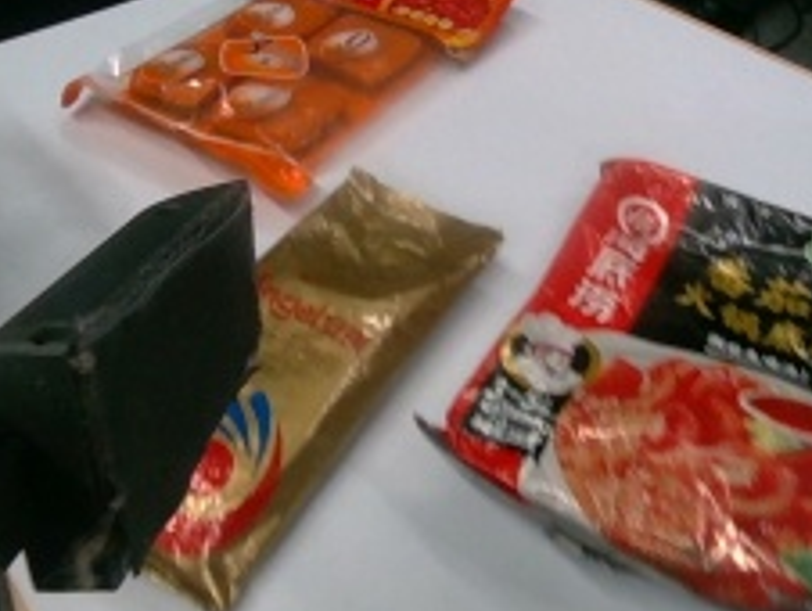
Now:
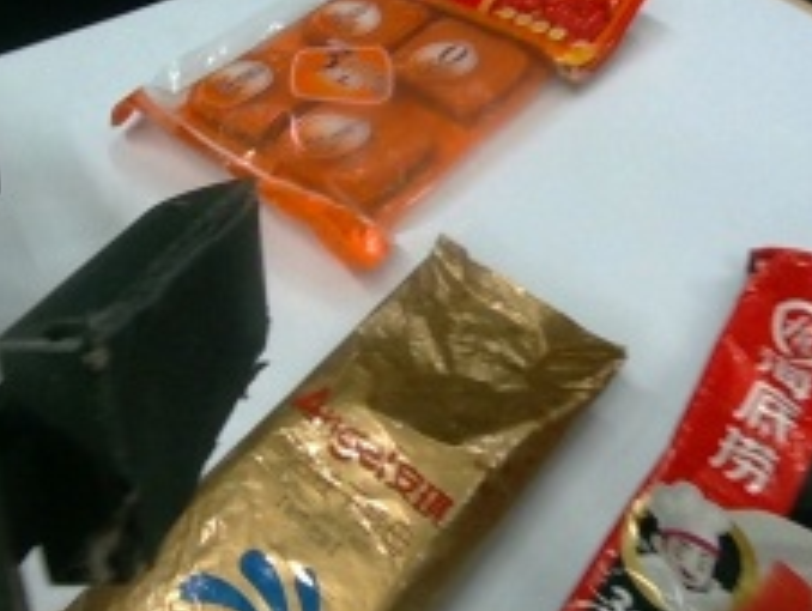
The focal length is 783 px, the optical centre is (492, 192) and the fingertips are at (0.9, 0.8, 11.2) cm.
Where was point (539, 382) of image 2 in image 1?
[436, 262]
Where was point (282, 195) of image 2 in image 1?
[219, 148]
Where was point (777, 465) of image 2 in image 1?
[619, 302]
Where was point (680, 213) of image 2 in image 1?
[549, 150]
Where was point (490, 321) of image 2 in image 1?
[396, 227]
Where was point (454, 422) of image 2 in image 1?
[369, 286]
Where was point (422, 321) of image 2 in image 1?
[341, 228]
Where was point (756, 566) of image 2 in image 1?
[601, 360]
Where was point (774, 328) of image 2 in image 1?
[618, 215]
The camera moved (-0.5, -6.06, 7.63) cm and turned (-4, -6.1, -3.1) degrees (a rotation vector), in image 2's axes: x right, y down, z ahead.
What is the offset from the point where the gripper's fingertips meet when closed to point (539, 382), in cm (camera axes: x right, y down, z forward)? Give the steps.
Same point in image 1: (436, 262)
Lens distortion: small
Corrected for the turn = (436, 262) rotated by (4, 6.1, 3.1) degrees = (517, 206)
Disparity in y = 206 - 382 = -176 px
Pixels from centre = 206 - 192 = 14 px
Depth = (focal length * move down - pixels from centre * move ahead) / disparity = (783 * (-6.06) - 14 * 7.63) / (-176) = (-4744.98 - 106.82) / (-176) = -4851.8 / (-176) = 27.6 cm
Right of the camera = (x - centre x) * depth / focal length = (539 - 492) * 27.6 / 783 = 1.7 cm
Down from the camera = (y - centre y) * depth / focal length = (382 - 192) * 27.6 / 783 = 6.7 cm
Offset = (right, down, depth) - fingertips = (1.7, 6.7, 27.6) - (0.9, 0.8, 11.2) = (0.8, 5.9, 16.4) cm
Between the fingers? no
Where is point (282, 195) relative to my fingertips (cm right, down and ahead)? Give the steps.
Same point in image 1: (219, 148)
Lens distortion: small
Corrected for the turn = (219, 148) rotated by (4, 6.1, 3.1) degrees = (312, 83)
Disparity in y = 83 - 195 = -112 px
Pixels from centre = 83 - 192 = -109 px
Depth = (focal length * move down - pixels from centre * move ahead) / disparity = (783 * (-6.06) - (-109) * 7.63) / (-112) = (-4744.98 - (-831.67)) / (-112) = -3913.31 / (-112) = 34.9 cm
Right of the camera = (x - centre x) * depth / focal length = (282 - 492) * 34.9 / 783 = -9.4 cm
Down from the camera = (y - centre y) * depth / focal length = (195 - 192) * 34.9 / 783 = 0.1 cm
Offset = (right, down, depth) - fingertips = (-9.4, 0.1, 34.9) - (0.9, 0.8, 11.2) = (-10.3, -0.7, 23.7) cm
Between the fingers? no
